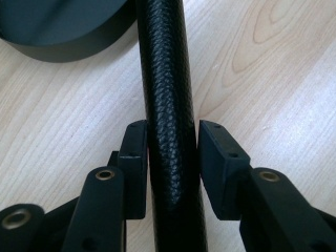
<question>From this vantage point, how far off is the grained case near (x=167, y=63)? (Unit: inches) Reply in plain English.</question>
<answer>The grained case near (x=167, y=63) appears at a camera distance of 3.9 inches.</answer>
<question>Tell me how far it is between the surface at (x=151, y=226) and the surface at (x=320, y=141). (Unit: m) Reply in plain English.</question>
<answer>A straight line from the surface at (x=151, y=226) to the surface at (x=320, y=141) would be 0.142 metres long.</answer>
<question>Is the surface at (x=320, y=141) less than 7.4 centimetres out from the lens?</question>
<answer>nope</answer>
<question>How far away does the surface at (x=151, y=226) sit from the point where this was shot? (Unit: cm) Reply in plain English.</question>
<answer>Measured from the camera, the surface at (x=151, y=226) is 17.2 centimetres away.</answer>
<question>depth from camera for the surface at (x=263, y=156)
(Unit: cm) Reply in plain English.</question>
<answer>The surface at (x=263, y=156) has a depth from the camera of 17.7 centimetres.</answer>
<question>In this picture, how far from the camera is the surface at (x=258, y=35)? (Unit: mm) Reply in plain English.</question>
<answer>The surface at (x=258, y=35) lies at roughly 190 millimetres from the camera.</answer>
